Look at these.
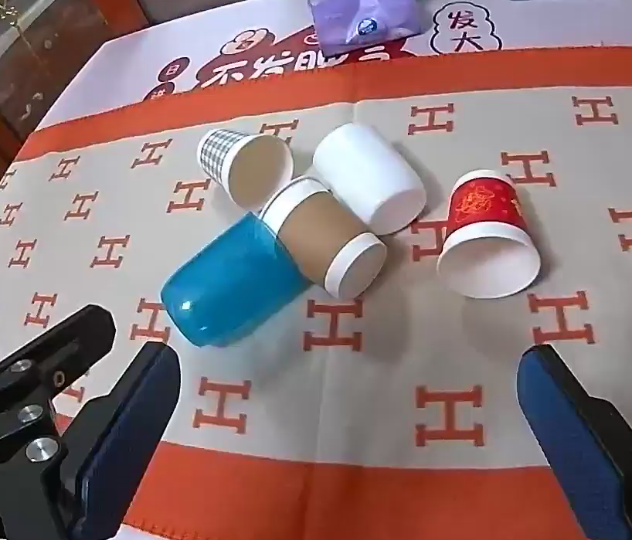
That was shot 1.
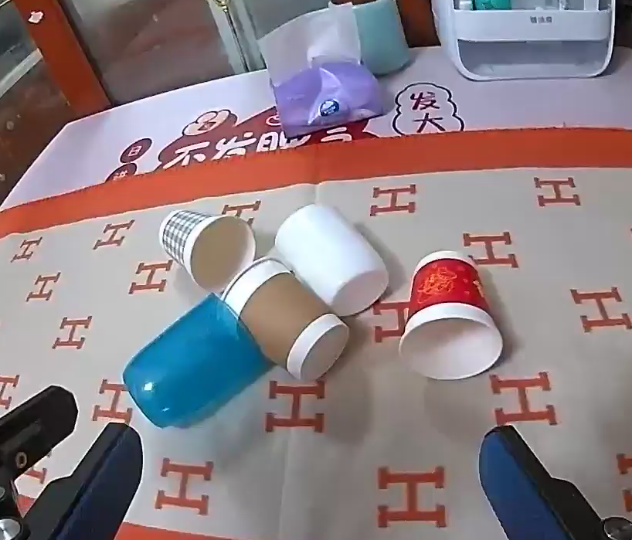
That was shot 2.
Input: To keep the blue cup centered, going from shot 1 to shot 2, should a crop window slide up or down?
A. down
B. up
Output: A.
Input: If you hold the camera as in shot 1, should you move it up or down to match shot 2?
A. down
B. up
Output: B.
